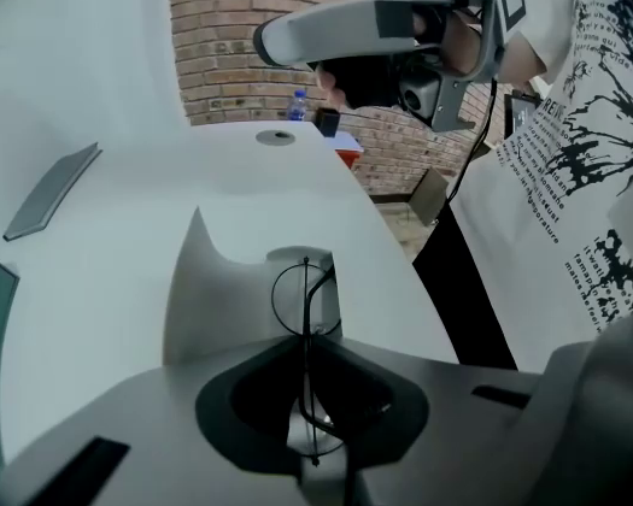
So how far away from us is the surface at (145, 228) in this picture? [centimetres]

The surface at (145, 228) sits about 14.9 centimetres away.

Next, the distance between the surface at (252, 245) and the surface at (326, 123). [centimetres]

About 91.7 centimetres.

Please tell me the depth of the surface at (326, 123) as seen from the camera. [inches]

Estimated at 31.7 inches.

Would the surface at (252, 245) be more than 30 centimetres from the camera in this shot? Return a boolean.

False

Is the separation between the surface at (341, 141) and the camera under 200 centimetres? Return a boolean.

True

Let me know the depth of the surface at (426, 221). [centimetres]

156.3 centimetres.

